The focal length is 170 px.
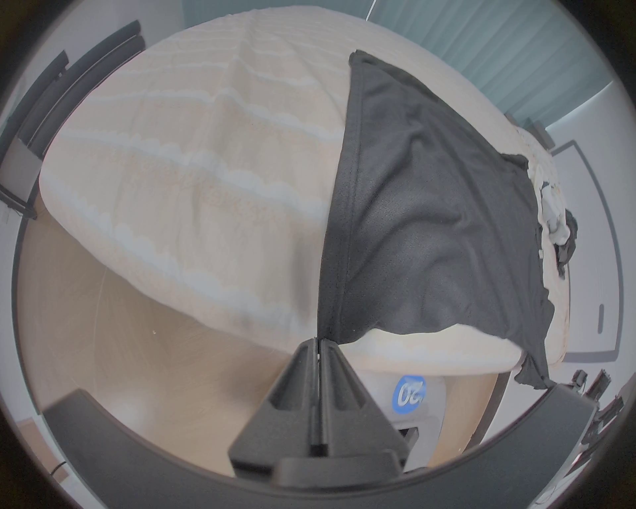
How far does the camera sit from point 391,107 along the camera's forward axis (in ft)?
0.467

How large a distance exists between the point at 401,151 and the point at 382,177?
1.59 inches

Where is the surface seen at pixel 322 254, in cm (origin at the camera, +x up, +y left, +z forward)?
(0.0, -0.3, 11.2)

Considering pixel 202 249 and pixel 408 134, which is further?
pixel 408 134

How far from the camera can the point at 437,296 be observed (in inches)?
4.83

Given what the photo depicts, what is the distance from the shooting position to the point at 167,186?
0.096 m

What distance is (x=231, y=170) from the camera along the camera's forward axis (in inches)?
4.27

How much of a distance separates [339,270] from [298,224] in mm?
40

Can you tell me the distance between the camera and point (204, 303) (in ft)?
0.315

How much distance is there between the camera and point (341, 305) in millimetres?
109

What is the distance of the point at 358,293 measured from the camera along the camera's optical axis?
0.114 meters

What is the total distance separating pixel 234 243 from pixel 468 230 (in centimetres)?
20.7

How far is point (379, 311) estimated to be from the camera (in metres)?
0.114

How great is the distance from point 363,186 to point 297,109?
10.4 centimetres

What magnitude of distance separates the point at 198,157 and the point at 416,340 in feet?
0.758

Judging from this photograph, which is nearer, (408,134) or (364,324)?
(364,324)

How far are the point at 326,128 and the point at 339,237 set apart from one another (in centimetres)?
10.6

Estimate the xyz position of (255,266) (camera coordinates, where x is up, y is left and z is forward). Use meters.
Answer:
(-0.008, 0.038, 0.102)

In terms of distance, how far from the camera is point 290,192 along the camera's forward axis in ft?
0.382

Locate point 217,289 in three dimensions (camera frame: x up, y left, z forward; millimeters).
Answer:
(-22, 62, 96)
